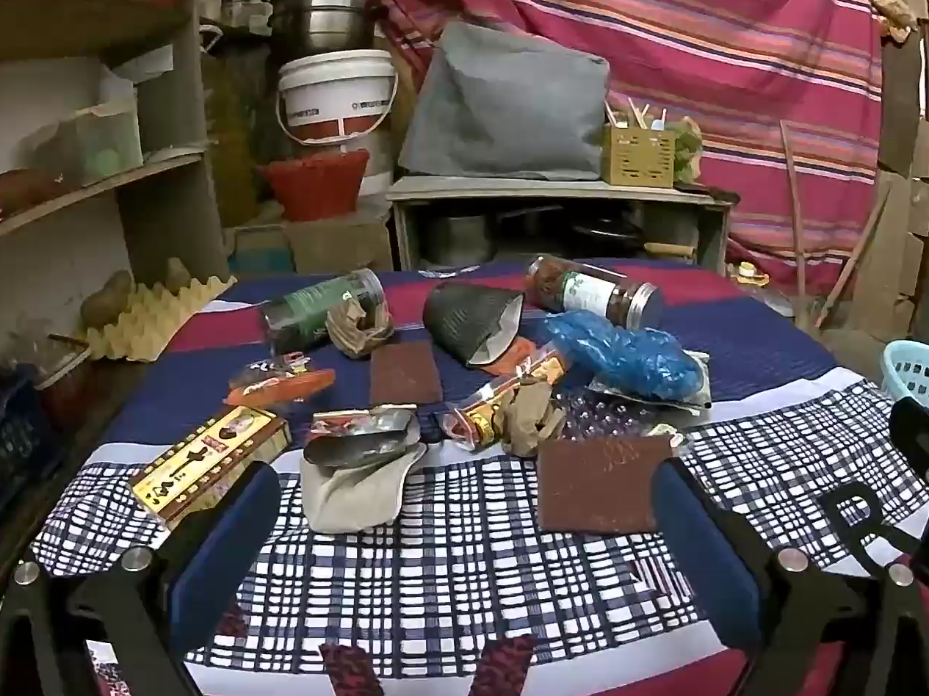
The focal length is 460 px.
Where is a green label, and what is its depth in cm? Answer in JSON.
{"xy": [320, 308], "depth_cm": 43.1}
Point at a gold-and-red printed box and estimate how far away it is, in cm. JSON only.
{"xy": [210, 470], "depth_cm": 26.0}
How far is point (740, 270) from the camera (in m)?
1.139
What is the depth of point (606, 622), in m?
0.180
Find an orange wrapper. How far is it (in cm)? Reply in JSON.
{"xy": [283, 385], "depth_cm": 31.2}
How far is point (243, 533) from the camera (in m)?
0.084
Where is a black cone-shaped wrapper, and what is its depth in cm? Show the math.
Position in the image: (471, 323)
Edges: (423, 319), (518, 332)
Apparent span = sqrt((518 - 423)**2 + (332 - 319)**2) = 96 px
Real span ~ 8.8 cm
Distance from the camera = focal length * real span / apparent span = 460 * 8.8 / 96 = 42.2 cm
